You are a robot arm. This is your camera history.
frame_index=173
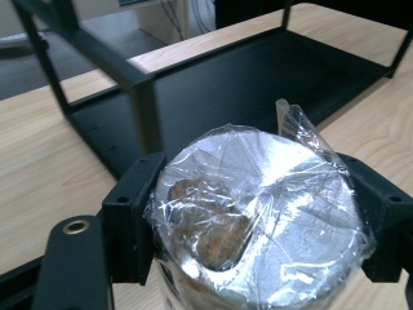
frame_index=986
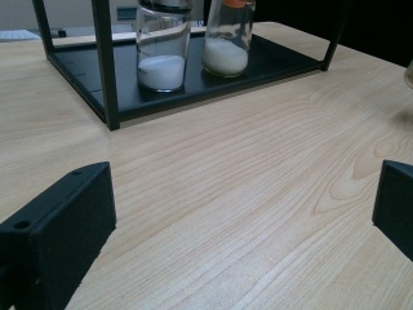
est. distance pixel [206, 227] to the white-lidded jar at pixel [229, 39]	0.281 m.
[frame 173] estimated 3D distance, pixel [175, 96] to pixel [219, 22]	1.425 m.
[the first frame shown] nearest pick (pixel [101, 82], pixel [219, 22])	Pixel [101, 82].
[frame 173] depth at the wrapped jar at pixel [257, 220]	0.067 m.
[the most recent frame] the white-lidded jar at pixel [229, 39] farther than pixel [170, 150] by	0.104 m.
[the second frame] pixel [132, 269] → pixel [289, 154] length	0.200 m.
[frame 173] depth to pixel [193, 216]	0.069 m.
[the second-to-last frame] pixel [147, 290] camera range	0.208 m.
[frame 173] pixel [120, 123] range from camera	0.333 m.
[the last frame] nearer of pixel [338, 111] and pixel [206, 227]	Pixel [206, 227].
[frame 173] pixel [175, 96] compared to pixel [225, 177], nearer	Pixel [225, 177].
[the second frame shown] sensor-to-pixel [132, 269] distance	0.181 m.
